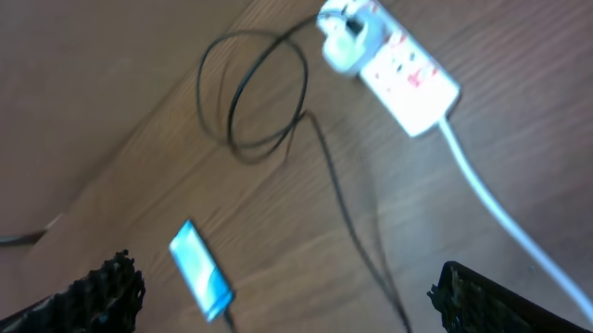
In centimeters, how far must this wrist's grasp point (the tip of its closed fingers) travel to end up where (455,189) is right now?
28.3

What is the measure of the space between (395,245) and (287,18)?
13.71 inches

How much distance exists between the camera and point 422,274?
0.334 meters

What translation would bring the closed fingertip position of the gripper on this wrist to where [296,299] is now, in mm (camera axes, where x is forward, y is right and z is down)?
(323, 3, 152)

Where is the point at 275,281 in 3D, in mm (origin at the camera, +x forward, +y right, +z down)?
(437, -26, 169)

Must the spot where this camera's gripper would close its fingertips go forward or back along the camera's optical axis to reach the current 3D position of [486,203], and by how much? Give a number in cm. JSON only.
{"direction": "forward", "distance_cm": 20.8}

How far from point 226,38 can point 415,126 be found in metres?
0.352

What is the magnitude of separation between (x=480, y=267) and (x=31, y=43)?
60.3 cm

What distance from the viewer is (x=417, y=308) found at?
0.335 meters

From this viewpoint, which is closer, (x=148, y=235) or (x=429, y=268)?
(x=429, y=268)

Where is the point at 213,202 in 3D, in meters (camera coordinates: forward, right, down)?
(0.509, -0.136, 0.062)

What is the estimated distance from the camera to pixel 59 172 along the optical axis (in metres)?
0.670

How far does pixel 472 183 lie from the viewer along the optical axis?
1.019 feet

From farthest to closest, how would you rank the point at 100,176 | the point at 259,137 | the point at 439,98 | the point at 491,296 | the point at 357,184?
the point at 100,176, the point at 259,137, the point at 357,184, the point at 439,98, the point at 491,296

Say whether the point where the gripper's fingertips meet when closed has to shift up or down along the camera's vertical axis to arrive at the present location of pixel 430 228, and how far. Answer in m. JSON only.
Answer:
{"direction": "down", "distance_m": 0.035}

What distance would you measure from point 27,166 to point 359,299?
0.684 meters

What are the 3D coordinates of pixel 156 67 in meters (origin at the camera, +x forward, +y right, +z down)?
(0.515, -0.237, -0.169)

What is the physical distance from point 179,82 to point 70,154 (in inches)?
11.46

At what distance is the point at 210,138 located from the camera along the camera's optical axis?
51.9 centimetres

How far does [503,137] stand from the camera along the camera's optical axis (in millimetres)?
298

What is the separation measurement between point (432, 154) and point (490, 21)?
148 mm

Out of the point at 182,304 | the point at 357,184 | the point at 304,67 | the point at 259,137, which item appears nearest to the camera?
the point at 357,184

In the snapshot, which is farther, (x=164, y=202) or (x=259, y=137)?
(x=164, y=202)

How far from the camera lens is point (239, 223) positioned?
1.567 feet

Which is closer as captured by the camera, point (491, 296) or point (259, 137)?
point (491, 296)

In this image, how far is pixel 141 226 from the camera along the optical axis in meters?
0.618

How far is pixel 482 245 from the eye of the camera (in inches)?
12.00
